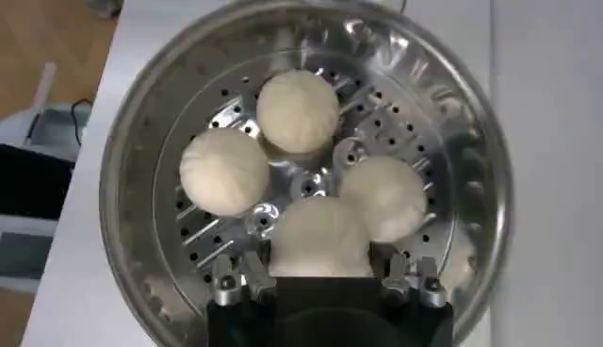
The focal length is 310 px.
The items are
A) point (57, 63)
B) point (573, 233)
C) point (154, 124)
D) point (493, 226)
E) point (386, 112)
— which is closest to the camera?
point (493, 226)

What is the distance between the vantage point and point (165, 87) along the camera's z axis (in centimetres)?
25.6

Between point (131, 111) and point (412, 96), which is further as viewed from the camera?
point (412, 96)

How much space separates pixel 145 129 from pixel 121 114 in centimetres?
2.4

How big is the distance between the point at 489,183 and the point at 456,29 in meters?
0.392

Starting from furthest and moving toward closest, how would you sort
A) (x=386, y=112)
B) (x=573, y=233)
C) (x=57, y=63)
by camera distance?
(x=57, y=63)
(x=573, y=233)
(x=386, y=112)

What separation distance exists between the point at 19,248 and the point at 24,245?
1.5 centimetres

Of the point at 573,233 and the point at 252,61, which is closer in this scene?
the point at 252,61

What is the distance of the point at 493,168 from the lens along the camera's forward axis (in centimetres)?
23.2

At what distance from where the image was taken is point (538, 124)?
1.581 ft

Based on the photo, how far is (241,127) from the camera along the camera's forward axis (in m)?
0.300

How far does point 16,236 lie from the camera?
0.879 m

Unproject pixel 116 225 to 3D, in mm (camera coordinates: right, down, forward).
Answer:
(-130, 32, 212)

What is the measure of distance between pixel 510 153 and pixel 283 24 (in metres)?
0.393

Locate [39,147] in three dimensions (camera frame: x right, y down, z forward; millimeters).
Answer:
(-791, -95, 917)

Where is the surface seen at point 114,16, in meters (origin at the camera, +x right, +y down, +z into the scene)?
(-0.824, -0.703, 1.332)

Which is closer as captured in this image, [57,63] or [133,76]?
[133,76]

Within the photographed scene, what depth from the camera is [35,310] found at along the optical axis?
0.386 m

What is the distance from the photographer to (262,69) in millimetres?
312

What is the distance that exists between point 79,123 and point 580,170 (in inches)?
50.50

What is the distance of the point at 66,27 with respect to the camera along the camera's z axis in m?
1.308

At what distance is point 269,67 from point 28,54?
4.990ft

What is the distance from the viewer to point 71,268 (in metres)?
0.399
